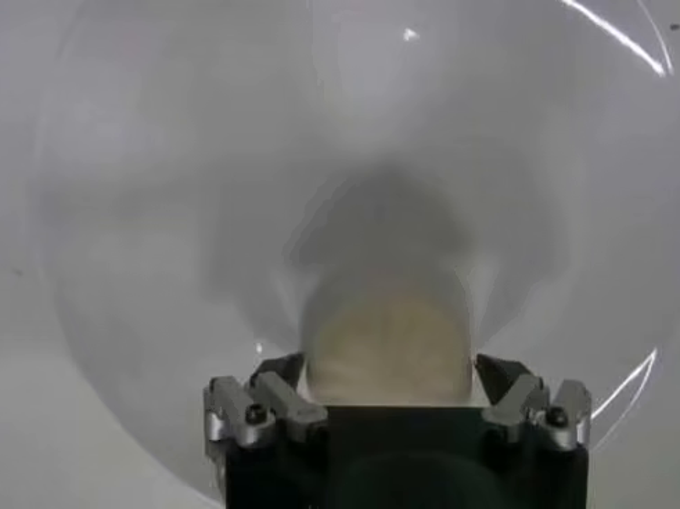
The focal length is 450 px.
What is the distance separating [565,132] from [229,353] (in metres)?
0.21

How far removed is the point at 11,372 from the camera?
0.788 ft

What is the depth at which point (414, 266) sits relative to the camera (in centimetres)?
25.0

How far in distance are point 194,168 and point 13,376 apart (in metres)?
0.14

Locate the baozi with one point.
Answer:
(385, 332)

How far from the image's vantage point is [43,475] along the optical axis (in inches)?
9.54

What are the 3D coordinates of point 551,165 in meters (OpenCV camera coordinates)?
(0.113, -0.048, 0.234)

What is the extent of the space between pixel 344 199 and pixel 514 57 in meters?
0.12

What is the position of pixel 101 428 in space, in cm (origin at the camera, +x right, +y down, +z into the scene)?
(-12.3, 9.0, 24.2)

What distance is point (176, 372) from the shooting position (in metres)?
0.24

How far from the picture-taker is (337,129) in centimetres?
23.4

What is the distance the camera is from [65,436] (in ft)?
0.79

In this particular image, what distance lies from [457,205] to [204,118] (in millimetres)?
137

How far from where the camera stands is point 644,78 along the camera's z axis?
0.754 feet

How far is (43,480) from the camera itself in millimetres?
242
